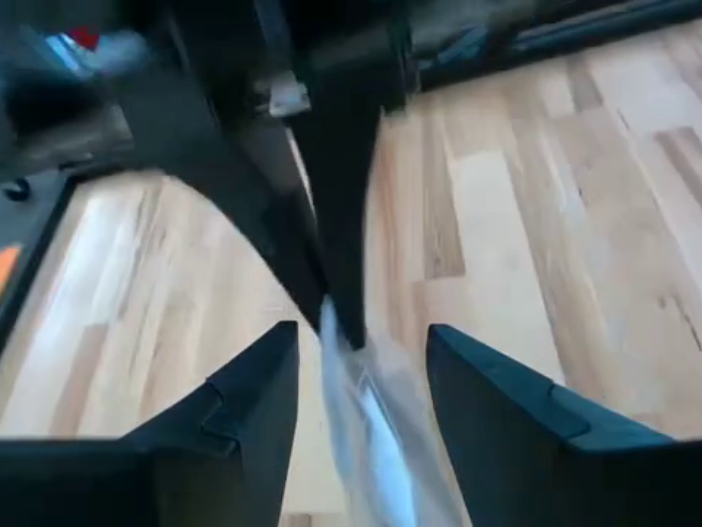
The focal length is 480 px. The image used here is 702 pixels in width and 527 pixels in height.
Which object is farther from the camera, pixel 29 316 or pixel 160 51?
pixel 29 316

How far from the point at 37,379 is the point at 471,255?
400 millimetres

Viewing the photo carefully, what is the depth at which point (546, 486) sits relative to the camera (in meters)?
0.062

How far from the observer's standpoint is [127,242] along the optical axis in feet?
1.611

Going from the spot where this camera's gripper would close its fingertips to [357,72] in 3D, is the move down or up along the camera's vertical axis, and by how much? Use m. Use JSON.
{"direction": "up", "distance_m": 0.062}

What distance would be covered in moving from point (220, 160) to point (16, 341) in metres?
0.470

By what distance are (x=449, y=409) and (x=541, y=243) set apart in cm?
28.9

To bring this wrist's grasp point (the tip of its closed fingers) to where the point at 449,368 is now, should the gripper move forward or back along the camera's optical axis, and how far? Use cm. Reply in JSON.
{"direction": "back", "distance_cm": 1.8}

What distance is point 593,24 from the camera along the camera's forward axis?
17.50 inches

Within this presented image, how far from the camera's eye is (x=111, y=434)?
14.23 inches

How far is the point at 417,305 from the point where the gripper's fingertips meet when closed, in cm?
24.6

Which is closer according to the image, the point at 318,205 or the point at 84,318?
the point at 318,205

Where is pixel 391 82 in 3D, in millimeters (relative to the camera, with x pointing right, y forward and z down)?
(9, 106, -40)

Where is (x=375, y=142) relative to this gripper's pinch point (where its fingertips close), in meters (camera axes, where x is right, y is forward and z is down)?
(0.002, 0.002, -0.048)

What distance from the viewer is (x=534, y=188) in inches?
15.03

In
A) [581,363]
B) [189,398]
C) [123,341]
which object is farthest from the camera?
[123,341]

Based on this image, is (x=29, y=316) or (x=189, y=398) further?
(x=29, y=316)

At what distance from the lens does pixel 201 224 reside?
18.64 inches

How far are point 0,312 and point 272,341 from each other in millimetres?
508

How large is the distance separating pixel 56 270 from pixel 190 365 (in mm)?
242

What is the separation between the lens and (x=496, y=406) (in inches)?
2.91

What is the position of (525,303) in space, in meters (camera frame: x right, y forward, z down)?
(0.118, 0.329, 0.027)

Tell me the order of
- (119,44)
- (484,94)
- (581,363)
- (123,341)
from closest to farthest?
(119,44), (581,363), (123,341), (484,94)

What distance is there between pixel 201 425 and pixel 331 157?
0.239ft

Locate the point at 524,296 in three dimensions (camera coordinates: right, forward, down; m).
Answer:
(0.119, 0.333, 0.023)

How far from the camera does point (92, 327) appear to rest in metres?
0.435

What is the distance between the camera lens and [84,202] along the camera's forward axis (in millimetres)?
561
